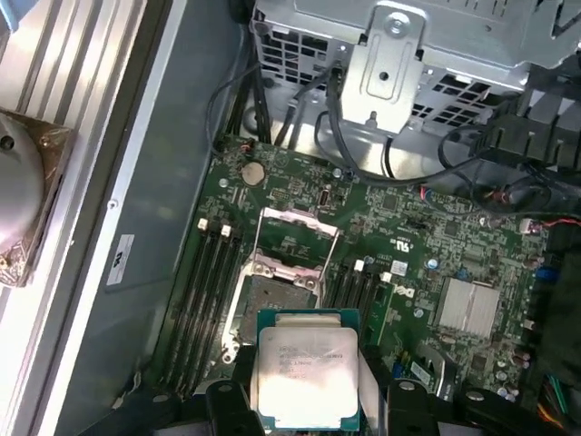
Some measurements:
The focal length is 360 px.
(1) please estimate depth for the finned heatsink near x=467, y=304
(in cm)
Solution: 30.1 centimeters.
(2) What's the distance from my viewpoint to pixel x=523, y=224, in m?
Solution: 0.312 meters.
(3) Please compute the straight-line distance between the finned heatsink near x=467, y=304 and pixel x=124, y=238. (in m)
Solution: 0.270 meters.
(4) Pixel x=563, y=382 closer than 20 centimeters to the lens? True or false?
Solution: False.
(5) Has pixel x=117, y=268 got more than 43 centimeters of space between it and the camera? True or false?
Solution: False.
